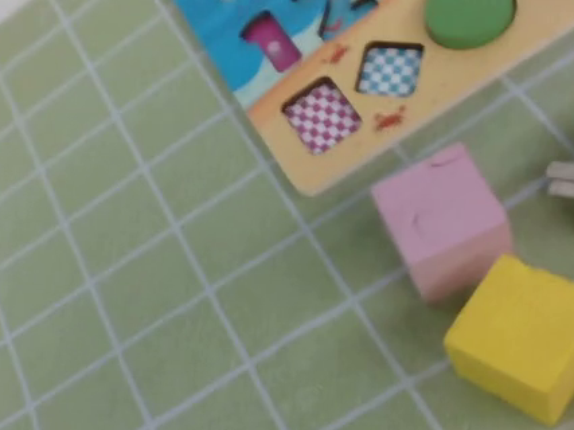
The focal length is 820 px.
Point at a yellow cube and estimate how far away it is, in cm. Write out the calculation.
Pixel: (530, 336)
Endpoints: (493, 393), (563, 277)
Size in the image = √((563 - 493)² + (393 - 277)²) = 135 px
Real size ≈ 4.5 cm
Depth = focal length · real size / size in the image = 820 · 4.5 / 135 = 27.3 cm
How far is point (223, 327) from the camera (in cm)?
34.9
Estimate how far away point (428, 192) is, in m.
0.291
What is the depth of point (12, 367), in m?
0.390
